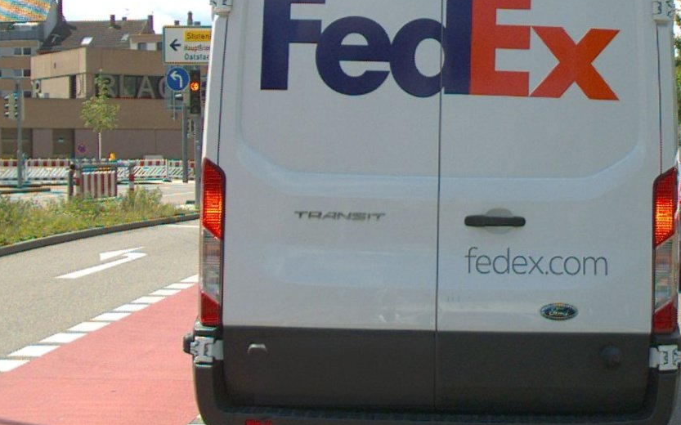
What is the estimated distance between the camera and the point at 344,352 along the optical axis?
5.23 meters

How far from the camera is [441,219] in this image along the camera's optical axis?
516cm

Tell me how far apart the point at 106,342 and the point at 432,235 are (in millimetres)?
6146

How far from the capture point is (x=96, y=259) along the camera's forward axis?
1892 centimetres

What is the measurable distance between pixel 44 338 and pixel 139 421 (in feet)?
11.5

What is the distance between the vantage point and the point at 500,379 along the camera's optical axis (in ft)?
16.6

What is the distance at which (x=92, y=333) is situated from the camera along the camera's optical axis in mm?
11417

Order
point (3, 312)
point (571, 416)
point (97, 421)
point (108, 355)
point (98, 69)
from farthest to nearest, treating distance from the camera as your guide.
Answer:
1. point (98, 69)
2. point (3, 312)
3. point (108, 355)
4. point (97, 421)
5. point (571, 416)

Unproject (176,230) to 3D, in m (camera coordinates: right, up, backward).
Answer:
(-3.06, -0.31, -25.45)

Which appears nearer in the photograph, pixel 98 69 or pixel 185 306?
pixel 185 306

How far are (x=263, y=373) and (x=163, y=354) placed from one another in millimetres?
5250

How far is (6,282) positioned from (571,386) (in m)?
11.5

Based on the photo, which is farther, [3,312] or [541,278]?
[3,312]

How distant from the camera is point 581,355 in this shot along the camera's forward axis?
5.04 metres

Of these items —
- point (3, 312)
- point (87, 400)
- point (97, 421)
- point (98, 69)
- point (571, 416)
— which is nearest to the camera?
point (571, 416)

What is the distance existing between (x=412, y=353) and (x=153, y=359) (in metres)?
5.14

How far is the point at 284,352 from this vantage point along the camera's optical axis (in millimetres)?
5140

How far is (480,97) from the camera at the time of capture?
203 inches

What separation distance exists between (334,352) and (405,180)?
708 mm

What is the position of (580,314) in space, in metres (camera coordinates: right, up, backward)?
(0.92, -0.38, -5.04)

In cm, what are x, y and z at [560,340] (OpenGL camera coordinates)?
(85, -47, -507)

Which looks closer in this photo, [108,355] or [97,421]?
[97,421]

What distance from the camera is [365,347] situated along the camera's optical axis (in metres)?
5.15
